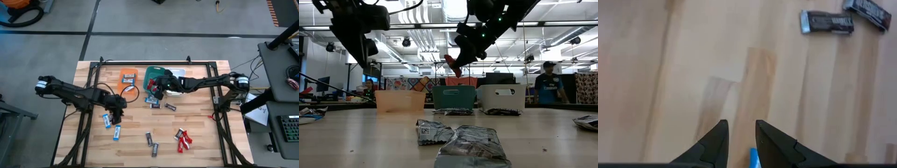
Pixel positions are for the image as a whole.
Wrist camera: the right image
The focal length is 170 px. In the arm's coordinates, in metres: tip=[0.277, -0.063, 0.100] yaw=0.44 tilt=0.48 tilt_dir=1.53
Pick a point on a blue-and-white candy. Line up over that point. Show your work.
Blue-and-white candy: pixel (755, 163)
Going straight down, the gripper lands at: (715, 118)
Error right in the image ≈ 0.049 m
Error up in the image ≈ -0.055 m
Image right, in the arm's axes = (cos(yaw), sin(yaw)) = (cos(0.44), sin(0.44)) = (0.905, 0.426)
Image up, in the arm's axes = (-sin(yaw), cos(yaw)) = (-0.426, 0.905)
Move = error right × image right + error up × image up = 0.049 × (0.905, 0.426) + (-0.055) × (-0.426, 0.905) = (0.068, -0.029) m
New position = tip + move = (0.277, -0.063) + (0.068, -0.029) = (0.345, -0.092) m
Length of the move = √(0.068² + (-0.029)²) = 0.074 m
Lined up before the move (within 0.02 m)? 0.074 ≥ 0.02, so no
